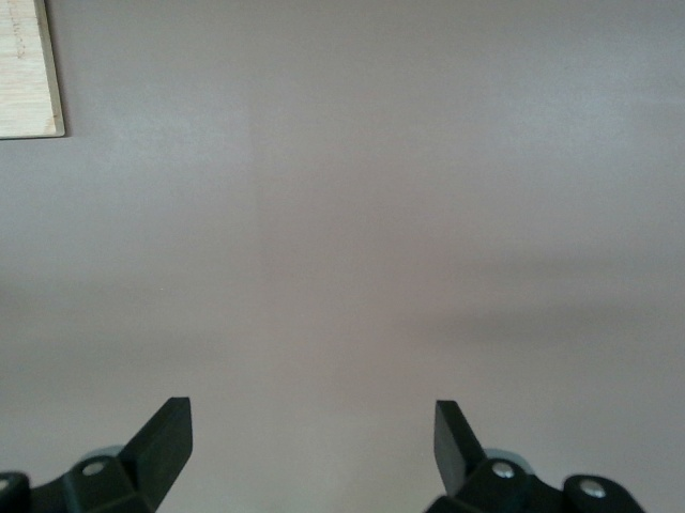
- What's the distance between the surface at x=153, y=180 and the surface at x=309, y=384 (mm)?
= 344
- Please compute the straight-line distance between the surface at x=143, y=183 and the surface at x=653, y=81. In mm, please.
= 643
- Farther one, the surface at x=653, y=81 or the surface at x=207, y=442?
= surface at x=207, y=442
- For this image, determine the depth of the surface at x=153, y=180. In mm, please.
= 532
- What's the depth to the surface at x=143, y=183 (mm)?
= 533
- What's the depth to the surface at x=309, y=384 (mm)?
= 578
